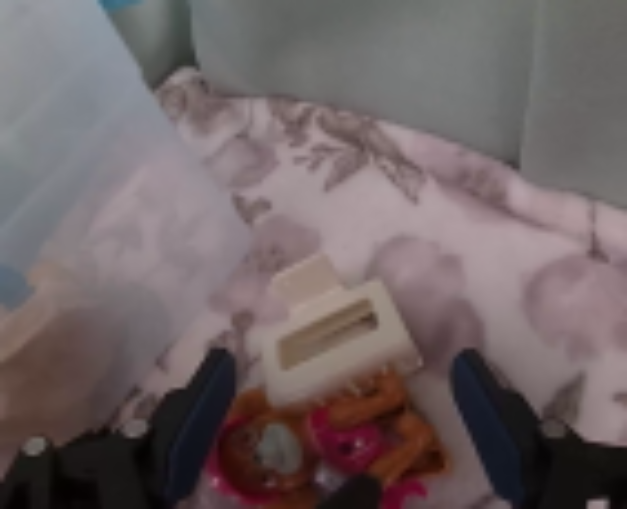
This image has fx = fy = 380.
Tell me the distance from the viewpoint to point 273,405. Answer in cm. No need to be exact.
12 cm
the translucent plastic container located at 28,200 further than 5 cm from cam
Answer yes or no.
yes
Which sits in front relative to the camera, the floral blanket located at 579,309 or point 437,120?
the floral blanket located at 579,309
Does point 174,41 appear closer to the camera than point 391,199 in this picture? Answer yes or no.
no
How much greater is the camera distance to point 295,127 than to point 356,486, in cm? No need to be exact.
14 cm
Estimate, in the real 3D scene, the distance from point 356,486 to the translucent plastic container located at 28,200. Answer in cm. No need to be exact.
13 cm
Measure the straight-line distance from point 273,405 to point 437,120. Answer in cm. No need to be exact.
14 cm
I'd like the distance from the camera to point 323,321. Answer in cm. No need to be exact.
13 cm
